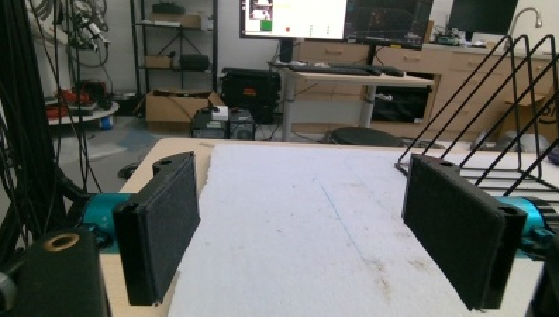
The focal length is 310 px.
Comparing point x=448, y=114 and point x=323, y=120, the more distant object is point x=448, y=114.
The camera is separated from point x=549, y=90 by 9 feet.
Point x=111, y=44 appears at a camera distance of 10 feet.
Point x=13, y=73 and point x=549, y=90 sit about 12 feet from each other.
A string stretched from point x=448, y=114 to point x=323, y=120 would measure 5 feet.
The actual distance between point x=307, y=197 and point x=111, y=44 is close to 11 feet.
